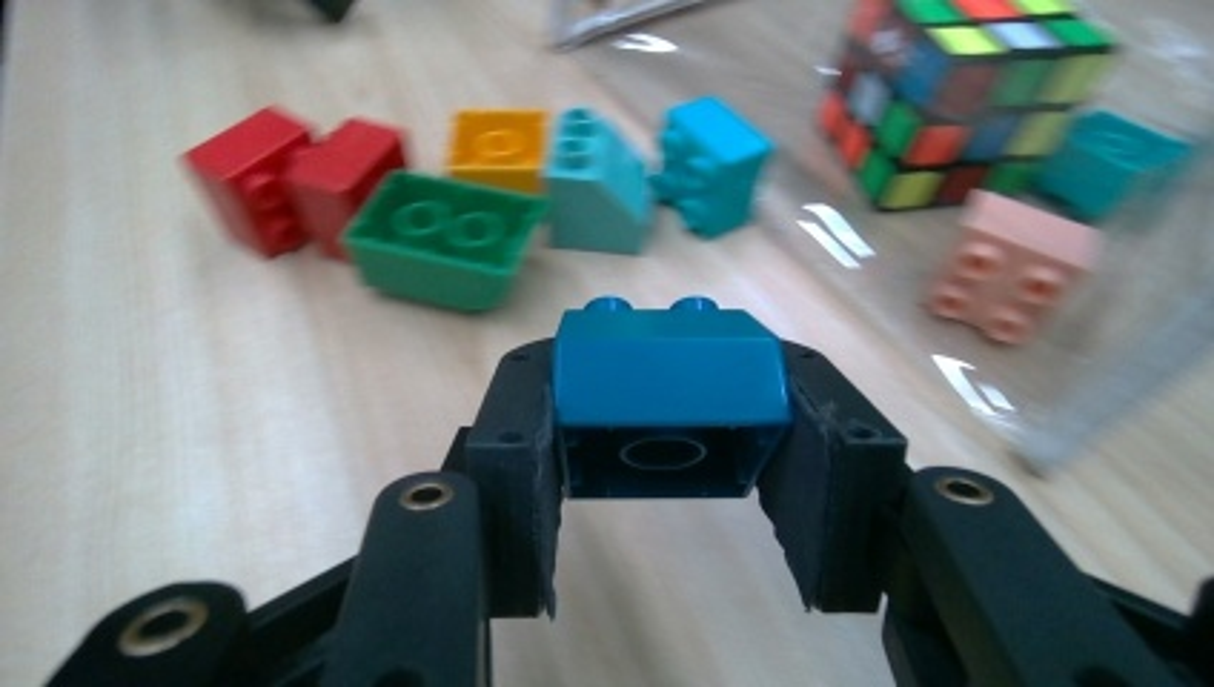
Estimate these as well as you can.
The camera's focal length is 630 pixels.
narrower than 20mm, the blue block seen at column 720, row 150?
no

